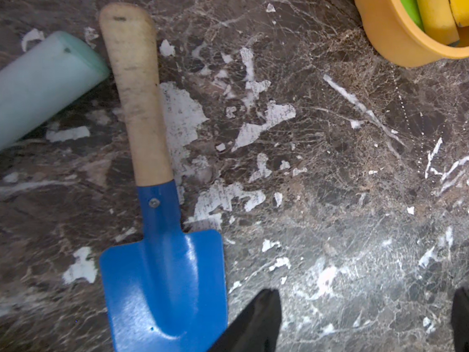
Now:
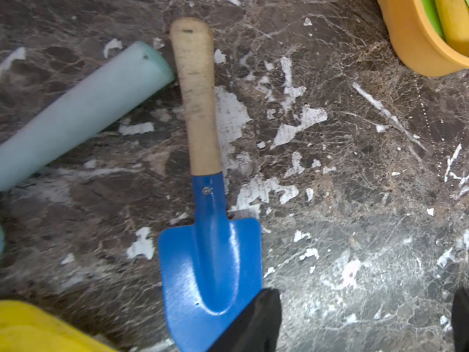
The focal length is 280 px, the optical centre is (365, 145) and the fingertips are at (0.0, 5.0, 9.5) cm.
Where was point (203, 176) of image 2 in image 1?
[150, 187]
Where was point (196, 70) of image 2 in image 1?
[133, 65]
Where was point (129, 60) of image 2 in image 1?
[45, 54]
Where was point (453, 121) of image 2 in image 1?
[433, 114]
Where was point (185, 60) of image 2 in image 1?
[119, 53]
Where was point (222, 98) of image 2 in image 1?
[172, 96]
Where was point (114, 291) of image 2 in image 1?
[50, 322]
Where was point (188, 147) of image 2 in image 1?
[131, 153]
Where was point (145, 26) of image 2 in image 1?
[73, 13]
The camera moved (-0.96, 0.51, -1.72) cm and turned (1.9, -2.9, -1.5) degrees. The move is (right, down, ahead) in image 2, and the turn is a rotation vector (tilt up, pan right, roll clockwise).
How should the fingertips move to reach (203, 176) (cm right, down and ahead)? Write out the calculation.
Match in image 1: (150, 187)
Lens distortion: small
Corrected for the turn = (150, 187) rotated by (-1.9, 2.9, 1.5) degrees = (170, 190)
Parallax in x = 170 - 203 = -33 px
Pixels from centre = 170 - 365 = -195 px
Depth = (focal length * move right - pixels from centre * move ahead) / parallax = (280 * (-0.96) - (-195) * (-1.72)) / (-33) = (-268.8 - 335.4) / (-33) = -604.2 / (-33) = 18.3 cm
Right of the camera = (x - centre x) * depth / focal length = (203 - 365) * 18.3 / 280 = -10.6 cm
Down from the camera = (y - centre y) * depth / focal length = (176 - 145) * 18.3 / 280 = 2.0 cm
Offset = (right, down, depth) - fingertips = (-10.6, 2.0, 18.3) - (0.0, 5.0, 9.5) = (-10.6, -3.0, 8.8) cm
Is that point where the fingertips would close? no
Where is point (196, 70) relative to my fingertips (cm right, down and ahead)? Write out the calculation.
Match in image 1: (133, 65)
Lens distortion: small
Corrected for the turn = (133, 65) rotated by (-1.9, 2.9, 1.5) degrees = (160, 72)
Parallax in x = 160 - 196 = -36 px
Pixels from centre = 160 - 365 = -205 px
Depth = (focal length * move right - pixels from centre * move ahead) / parallax = (280 * (-0.96) - (-205) * (-1.72)) / (-36) = (-268.8 - 352.6) / (-36) = -621.4 / (-36) = 17.3 cm
Right of the camera: about -10.4 cm
Down from the camera: about -4.3 cm
Offset = (right, down, depth) - fingertips = (-10.4, -4.3, 17.3) - (0.0, 5.0, 9.5) = (-10.4, -9.3, 7.8) cm
Is that point where the fingertips would close? no
